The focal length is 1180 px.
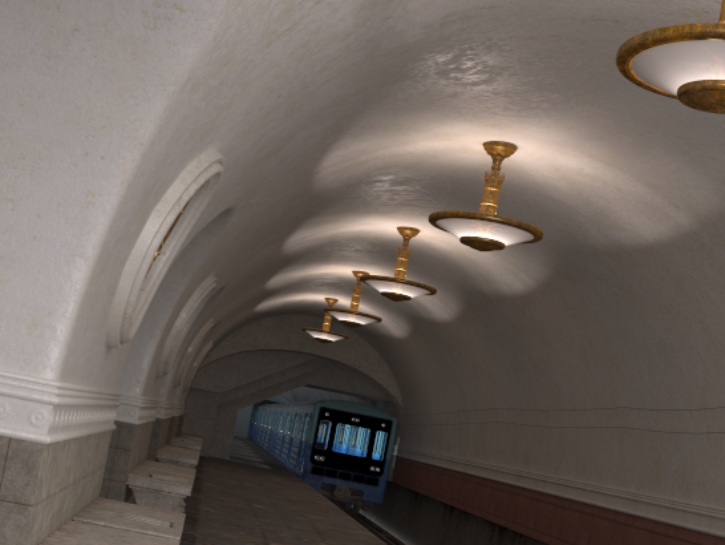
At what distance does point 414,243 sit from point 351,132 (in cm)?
707

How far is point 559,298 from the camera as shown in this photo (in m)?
14.7

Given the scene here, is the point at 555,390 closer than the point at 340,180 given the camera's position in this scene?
No

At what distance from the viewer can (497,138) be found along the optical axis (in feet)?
34.3

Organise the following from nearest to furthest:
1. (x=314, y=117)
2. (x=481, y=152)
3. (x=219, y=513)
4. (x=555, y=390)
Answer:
(x=314, y=117)
(x=481, y=152)
(x=219, y=513)
(x=555, y=390)

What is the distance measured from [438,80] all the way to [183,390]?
53.7ft

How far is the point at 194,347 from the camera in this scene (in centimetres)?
1780

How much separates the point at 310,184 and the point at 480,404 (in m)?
11.0

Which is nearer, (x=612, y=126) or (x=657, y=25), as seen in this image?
(x=657, y=25)

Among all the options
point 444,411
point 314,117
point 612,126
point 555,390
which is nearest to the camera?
point 314,117

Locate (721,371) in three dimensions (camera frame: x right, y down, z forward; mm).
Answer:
(3344, 936, 11332)

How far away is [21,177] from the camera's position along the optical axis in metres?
4.70

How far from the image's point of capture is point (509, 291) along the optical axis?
16.2 m

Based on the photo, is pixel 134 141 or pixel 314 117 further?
pixel 314 117

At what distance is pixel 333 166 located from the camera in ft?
35.2

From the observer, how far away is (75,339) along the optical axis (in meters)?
4.97

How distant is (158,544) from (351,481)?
24247 millimetres

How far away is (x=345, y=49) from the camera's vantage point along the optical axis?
675cm

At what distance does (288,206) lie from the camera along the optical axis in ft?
39.1

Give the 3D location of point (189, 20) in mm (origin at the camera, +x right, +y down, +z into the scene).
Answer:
(-637, -922, 4346)

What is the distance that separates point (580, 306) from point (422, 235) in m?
2.51

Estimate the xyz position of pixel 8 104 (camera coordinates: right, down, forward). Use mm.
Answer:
(-1396, -665, 4595)

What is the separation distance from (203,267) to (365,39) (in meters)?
4.67
